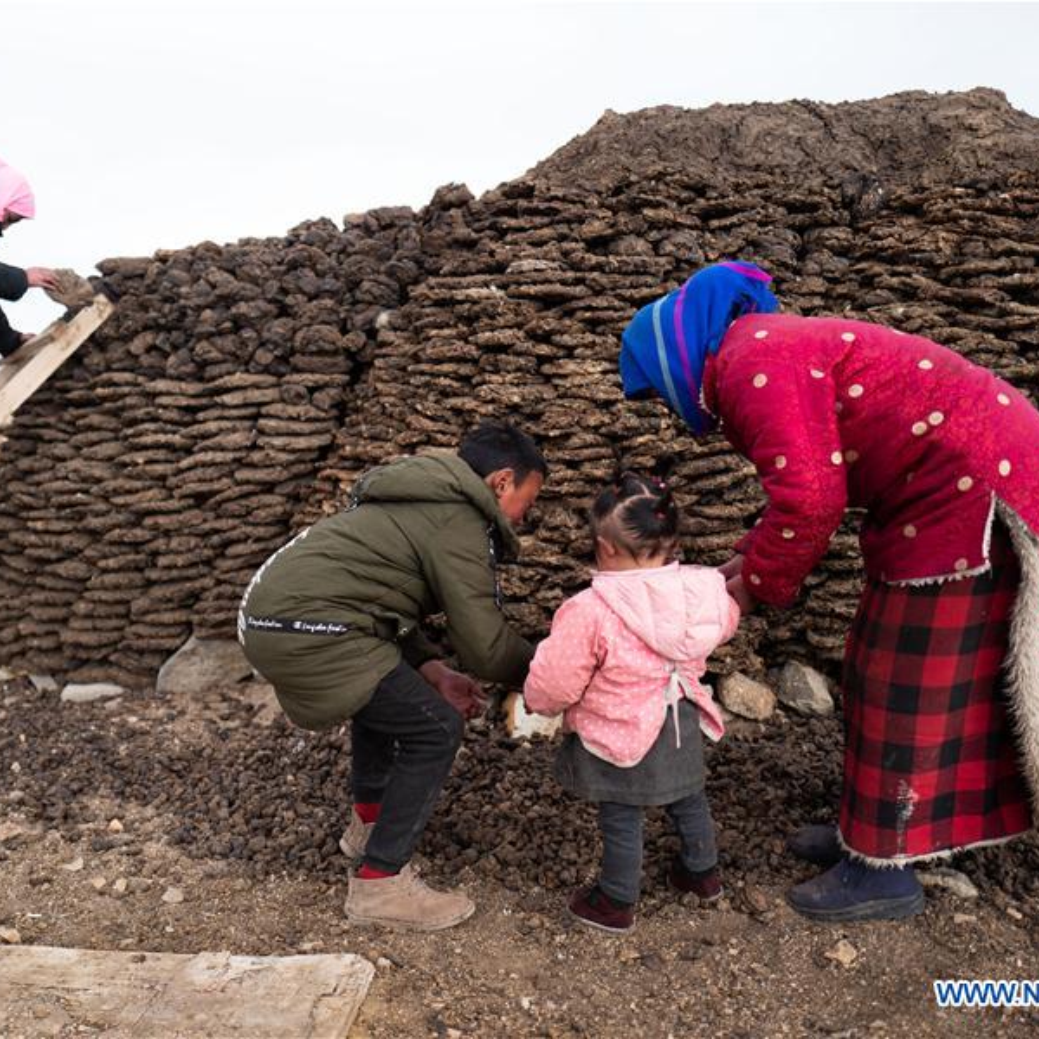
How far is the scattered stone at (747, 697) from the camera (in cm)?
408.6
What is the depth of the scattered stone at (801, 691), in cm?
413.3
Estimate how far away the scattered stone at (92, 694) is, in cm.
504.3
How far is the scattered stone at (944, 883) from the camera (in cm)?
283.0
